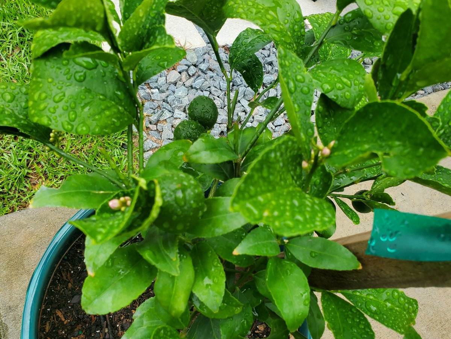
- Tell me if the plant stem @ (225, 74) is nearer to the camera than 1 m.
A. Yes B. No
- A
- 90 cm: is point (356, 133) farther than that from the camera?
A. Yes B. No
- B
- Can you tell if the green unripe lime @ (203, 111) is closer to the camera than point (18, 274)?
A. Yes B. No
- A
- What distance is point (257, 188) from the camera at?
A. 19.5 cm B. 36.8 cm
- B
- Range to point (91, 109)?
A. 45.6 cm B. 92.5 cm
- A
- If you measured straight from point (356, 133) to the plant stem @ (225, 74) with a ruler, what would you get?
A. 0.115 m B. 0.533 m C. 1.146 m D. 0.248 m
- D
